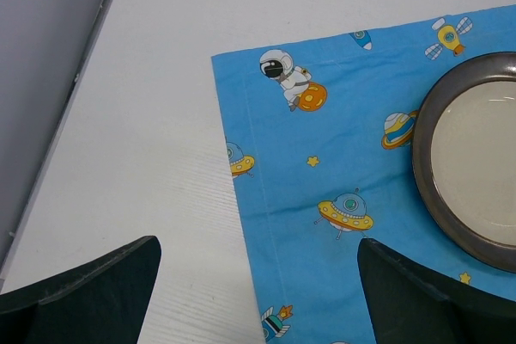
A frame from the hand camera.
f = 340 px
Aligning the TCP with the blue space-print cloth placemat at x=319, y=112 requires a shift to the right.
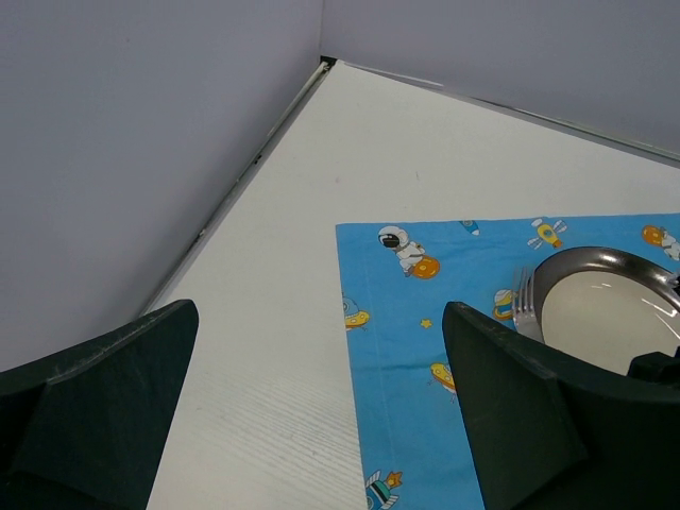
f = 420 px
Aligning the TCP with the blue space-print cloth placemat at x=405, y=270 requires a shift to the right.
